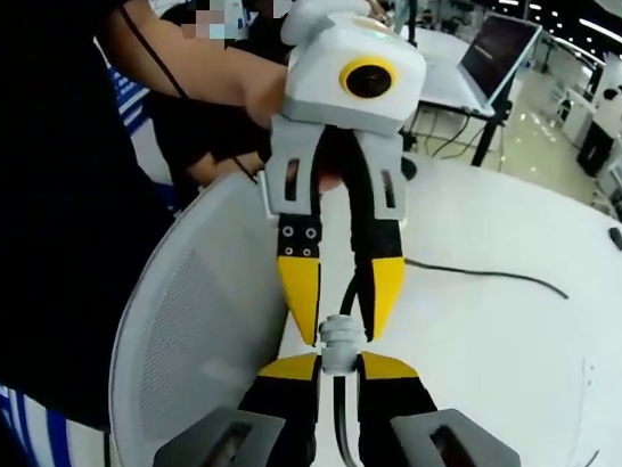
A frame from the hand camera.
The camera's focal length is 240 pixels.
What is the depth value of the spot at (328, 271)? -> That's 0.358 meters.
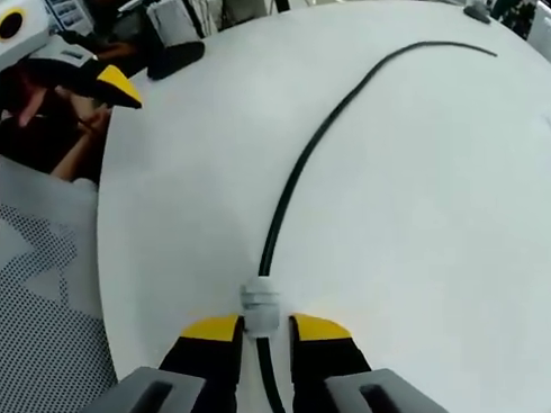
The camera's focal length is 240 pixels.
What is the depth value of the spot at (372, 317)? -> That's 0.115 meters.
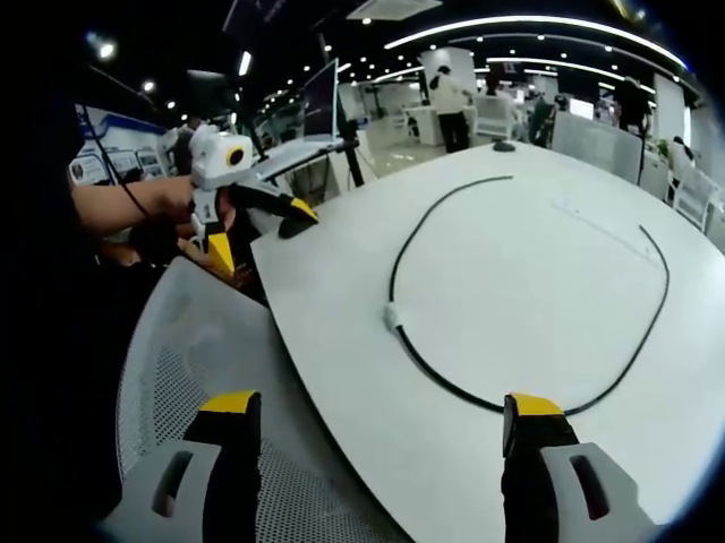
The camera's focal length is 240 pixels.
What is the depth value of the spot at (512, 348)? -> That's 0.219 meters.
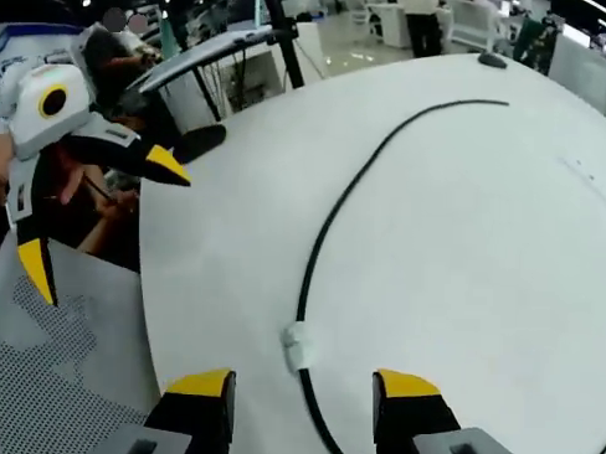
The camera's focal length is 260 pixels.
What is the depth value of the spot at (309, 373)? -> That's 0.161 meters.
